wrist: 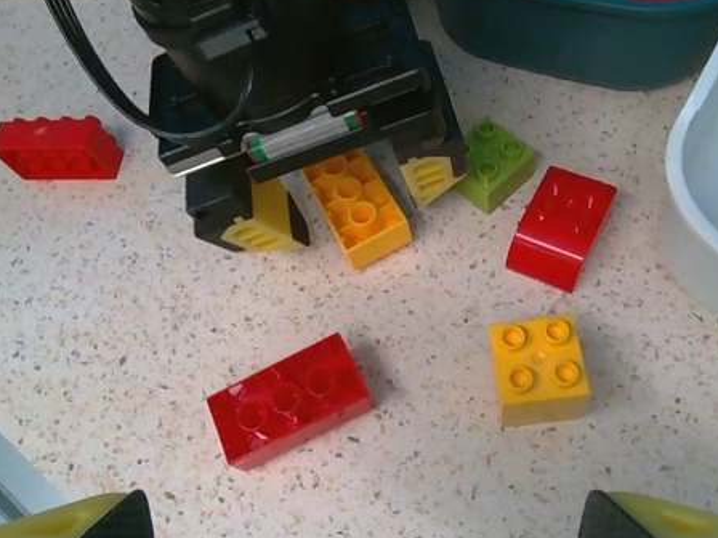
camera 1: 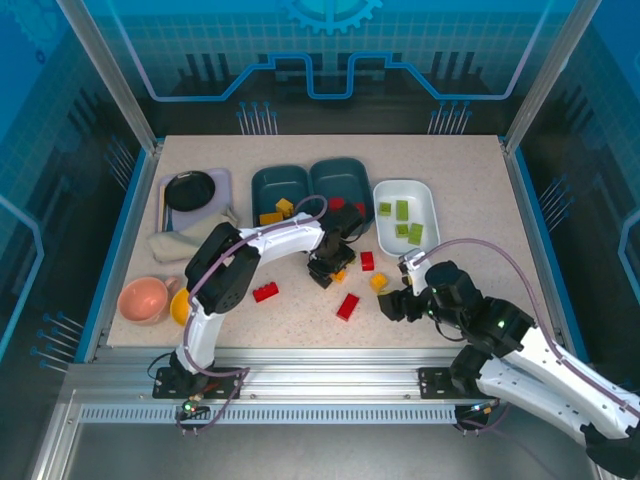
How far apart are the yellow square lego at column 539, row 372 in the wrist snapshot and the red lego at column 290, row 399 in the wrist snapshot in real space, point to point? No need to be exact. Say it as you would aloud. Ten centimetres
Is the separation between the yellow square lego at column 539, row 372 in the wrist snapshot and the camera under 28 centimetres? Yes
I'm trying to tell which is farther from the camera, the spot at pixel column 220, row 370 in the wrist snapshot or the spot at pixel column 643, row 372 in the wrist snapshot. The spot at pixel column 220, row 370 in the wrist snapshot
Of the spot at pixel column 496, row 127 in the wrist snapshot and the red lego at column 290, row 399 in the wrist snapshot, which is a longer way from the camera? The spot at pixel column 496, row 127 in the wrist snapshot
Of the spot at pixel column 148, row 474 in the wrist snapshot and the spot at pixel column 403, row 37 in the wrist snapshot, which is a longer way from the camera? The spot at pixel column 148, row 474 in the wrist snapshot
